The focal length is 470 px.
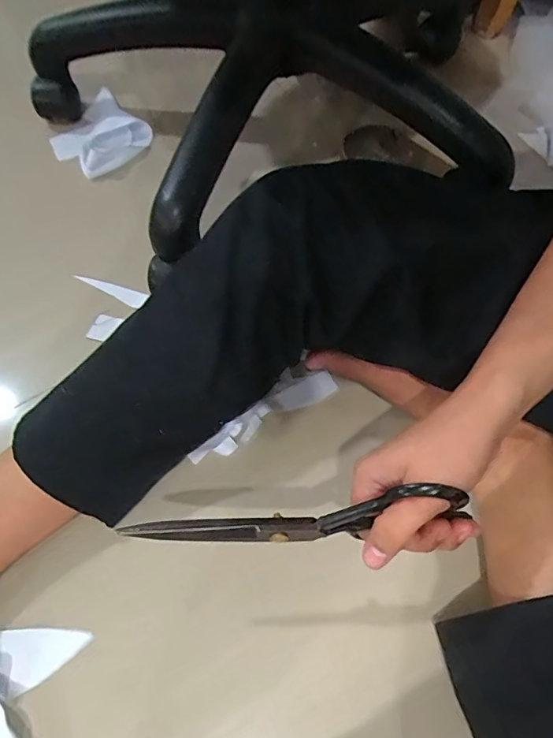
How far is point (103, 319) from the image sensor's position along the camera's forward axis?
1.661ft

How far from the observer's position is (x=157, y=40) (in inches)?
21.59

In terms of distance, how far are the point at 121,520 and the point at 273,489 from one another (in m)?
0.135

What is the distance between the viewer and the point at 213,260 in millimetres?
379

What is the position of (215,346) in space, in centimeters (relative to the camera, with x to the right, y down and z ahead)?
(-4.8, -1.8, 37.3)

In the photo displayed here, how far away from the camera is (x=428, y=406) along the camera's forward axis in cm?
42.2

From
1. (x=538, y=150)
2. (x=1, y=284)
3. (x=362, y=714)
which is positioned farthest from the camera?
(x=538, y=150)

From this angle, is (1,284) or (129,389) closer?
(129,389)

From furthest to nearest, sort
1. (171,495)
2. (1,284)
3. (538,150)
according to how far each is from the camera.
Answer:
(538,150) → (1,284) → (171,495)

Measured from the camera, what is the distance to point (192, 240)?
476 millimetres

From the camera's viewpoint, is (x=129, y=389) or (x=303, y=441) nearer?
(x=129, y=389)

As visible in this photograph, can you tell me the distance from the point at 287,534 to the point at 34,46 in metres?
0.556

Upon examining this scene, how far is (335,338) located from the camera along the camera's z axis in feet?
1.254

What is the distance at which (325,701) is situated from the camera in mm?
366

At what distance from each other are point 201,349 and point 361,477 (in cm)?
16.0

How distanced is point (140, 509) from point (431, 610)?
0.850 ft

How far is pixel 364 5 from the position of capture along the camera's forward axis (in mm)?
604

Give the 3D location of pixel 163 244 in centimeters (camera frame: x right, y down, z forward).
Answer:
(-10.9, -12.0, 45.9)

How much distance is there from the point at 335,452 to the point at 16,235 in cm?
41.1

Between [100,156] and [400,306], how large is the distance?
1.391ft

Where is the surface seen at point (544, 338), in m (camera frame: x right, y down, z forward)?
(0.168, -0.019, 0.298)

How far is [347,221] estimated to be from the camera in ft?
1.245

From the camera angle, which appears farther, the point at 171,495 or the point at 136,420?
the point at 171,495
